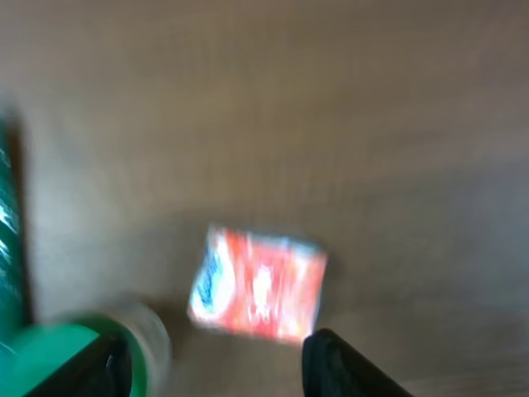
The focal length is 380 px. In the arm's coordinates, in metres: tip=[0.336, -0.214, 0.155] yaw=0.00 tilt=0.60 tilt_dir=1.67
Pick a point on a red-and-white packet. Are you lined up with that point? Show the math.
Red-and-white packet: at (259, 284)
Where the gripper would land if lowered straight down: (234, 302)
Offset right in the picture ≈ 0.015 m
Offset up in the picture ≈ 0.011 m
Picture right, in the arm's axes = (cos(yaw), sin(yaw)) = (cos(0.00), sin(0.00)) = (1.000, 0.000)
Picture up, in the arm's axes = (-sin(yaw), cos(yaw)) = (0.000, 1.000)
Move = offset right · picture right + offset up · picture up = 0.015 · (1.000, 0.000) + 0.011 · (0.000, 1.000) = (0.015, 0.011) m
Target = tip + move = (0.336, -0.214) + (0.015, 0.011) = (0.351, -0.203) m
Length of the move = √(0.015² + 0.011²) = 0.019 m
Lined up (within 0.02 m)? 0.019 < 0.02, so yes
